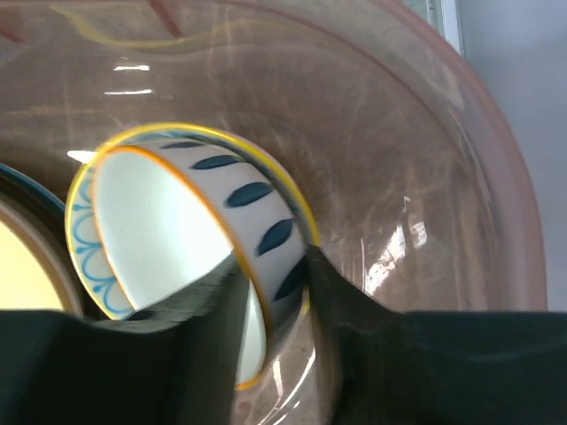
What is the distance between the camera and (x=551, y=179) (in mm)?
222

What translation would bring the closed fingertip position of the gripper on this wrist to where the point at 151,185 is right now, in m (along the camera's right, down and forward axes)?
(-0.055, -0.029, 0.002)

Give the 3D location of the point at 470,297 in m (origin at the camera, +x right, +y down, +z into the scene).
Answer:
(0.139, 0.067, 0.266)

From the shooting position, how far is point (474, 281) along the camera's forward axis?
264mm

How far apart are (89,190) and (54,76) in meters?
0.118

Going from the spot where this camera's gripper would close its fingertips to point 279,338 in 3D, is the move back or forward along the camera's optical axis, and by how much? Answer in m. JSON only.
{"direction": "back", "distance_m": 0.019}

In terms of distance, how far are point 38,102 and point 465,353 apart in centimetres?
27.4

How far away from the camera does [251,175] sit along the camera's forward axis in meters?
0.131

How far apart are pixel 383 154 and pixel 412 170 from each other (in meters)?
0.024

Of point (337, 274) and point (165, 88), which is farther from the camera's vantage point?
point (165, 88)

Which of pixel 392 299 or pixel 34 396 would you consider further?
pixel 392 299

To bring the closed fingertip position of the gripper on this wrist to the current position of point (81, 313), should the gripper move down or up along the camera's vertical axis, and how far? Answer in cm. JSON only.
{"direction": "down", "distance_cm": 3.9}

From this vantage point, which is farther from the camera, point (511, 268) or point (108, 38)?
point (511, 268)

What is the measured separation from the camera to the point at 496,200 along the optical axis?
252 mm

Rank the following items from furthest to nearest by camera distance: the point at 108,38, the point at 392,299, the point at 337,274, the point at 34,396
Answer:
1. the point at 392,299
2. the point at 108,38
3. the point at 337,274
4. the point at 34,396

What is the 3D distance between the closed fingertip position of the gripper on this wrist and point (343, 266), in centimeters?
11.7

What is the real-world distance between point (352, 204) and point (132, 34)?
0.181 metres

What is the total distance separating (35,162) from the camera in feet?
0.752

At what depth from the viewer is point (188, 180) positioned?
0.116 meters

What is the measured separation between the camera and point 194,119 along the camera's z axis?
0.230m

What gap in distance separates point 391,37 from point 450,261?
0.538 feet

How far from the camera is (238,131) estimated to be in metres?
0.233

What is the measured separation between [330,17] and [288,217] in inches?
6.16

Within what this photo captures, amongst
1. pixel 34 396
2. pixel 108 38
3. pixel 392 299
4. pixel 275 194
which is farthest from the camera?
pixel 392 299

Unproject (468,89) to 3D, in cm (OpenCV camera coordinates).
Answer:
(12.1, -8.3, 23.6)

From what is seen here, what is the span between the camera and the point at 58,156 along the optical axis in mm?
229

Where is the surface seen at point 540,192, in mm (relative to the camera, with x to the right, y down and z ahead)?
(166, -12, 229)
